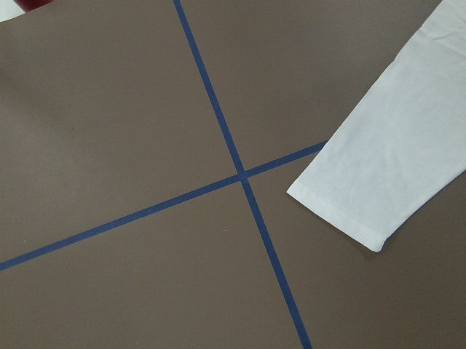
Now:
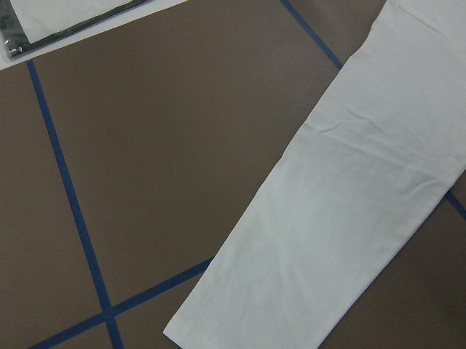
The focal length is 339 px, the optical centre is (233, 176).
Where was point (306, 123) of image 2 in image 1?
[421, 30]
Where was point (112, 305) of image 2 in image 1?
[245, 169]
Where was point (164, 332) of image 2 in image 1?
[287, 192]
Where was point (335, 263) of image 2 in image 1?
[434, 153]
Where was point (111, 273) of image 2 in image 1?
[243, 146]
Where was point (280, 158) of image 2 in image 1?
[392, 61]
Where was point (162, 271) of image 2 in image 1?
[285, 148]
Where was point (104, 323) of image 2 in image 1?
[239, 182]
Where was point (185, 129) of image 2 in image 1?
[305, 31]
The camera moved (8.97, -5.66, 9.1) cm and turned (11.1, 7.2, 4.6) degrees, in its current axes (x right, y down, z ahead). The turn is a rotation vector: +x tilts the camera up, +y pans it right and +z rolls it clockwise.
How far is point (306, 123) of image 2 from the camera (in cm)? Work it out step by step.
Match in image 1: (421, 30)
Lens distortion: small
With the camera's turn undone = (421, 30) rotated by (-11.1, -7.2, -4.6) degrees = (351, 97)
Shift in x = 351 − 306 = 45 px
Pixels from centre = 351 − 233 = 118 px
Depth = (focal length × move right − pixels from centre × move ahead) ÷ shift = (339 × 8.97 − 118 × 9.1) ÷ 45 = (3040.83 − 1073.8) ÷ 45 = 1967.03 ÷ 45 = 43.7 cm
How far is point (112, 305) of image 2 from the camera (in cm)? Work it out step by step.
Match in image 1: (245, 169)
Lens distortion: small
With the camera's turn undone = (245, 169) rotated by (-11.1, -7.2, -4.6) degrees = (204, 236)
Shift in x = 204 − 112 = 92 px
Pixels from centre = 204 − 233 = -29 px
Depth = (focal length × move right − pixels from centre × move ahead) ÷ shift = (339 × 8.97 − (-29) × 9.1) ÷ 92 = (3040.83 − (-263.9)) ÷ 92 = 3304.73 ÷ 92 = 35.9 cm
